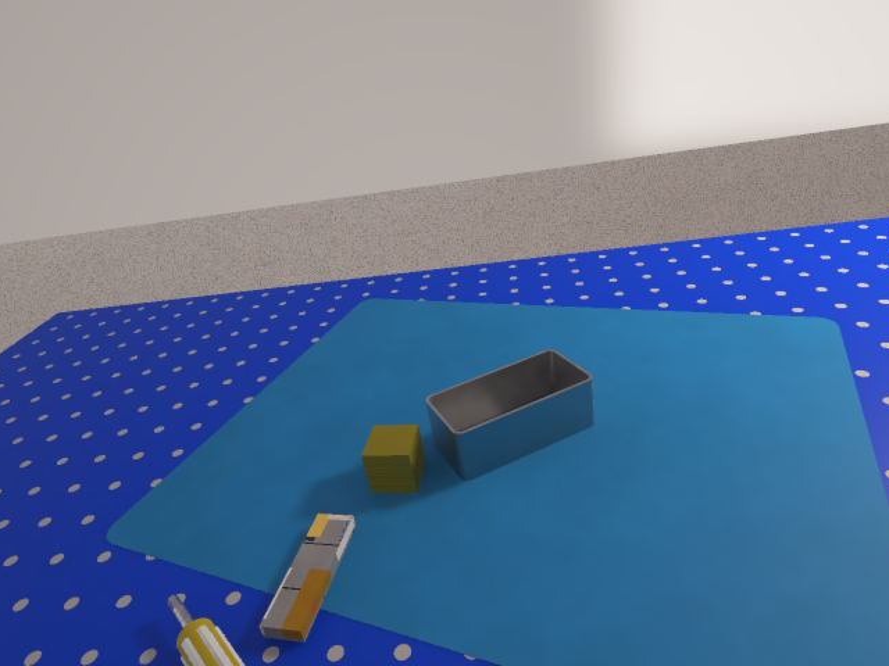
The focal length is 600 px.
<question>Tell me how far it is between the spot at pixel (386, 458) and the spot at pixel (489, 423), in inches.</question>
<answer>about 2.8 in</answer>
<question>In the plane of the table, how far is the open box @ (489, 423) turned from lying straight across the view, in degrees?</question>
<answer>about 26 deg</answer>
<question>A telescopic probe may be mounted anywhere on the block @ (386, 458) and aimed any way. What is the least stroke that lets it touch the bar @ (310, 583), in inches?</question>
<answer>about 1.2 in</answer>
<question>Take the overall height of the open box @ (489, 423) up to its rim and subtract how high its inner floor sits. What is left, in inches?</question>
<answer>about 1.5 in</answer>
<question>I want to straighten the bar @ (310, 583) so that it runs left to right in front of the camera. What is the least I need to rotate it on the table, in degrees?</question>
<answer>about 78 deg</answer>
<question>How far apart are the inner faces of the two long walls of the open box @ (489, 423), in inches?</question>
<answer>about 1.9 in</answer>
